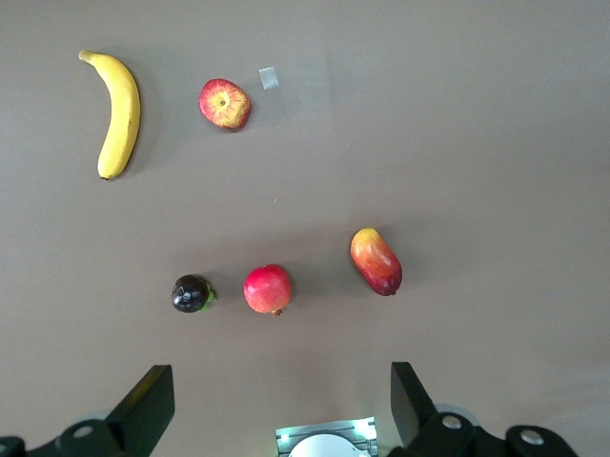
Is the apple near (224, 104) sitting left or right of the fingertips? Left
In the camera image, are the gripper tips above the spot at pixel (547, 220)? No
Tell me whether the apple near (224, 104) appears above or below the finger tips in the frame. Above
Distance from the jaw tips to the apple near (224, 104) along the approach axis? Roughly 38 cm
